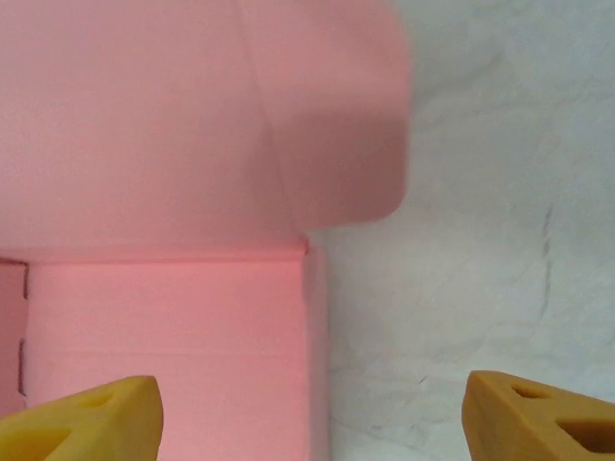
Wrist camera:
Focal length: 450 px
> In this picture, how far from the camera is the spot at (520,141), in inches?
7.4 in.
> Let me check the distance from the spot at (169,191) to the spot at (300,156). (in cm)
4.8 cm.
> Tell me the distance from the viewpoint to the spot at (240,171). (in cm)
13.6 cm.
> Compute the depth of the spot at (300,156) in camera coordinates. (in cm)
12.8 cm.
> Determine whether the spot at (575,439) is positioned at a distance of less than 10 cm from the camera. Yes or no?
Yes.
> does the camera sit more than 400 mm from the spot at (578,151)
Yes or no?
No.
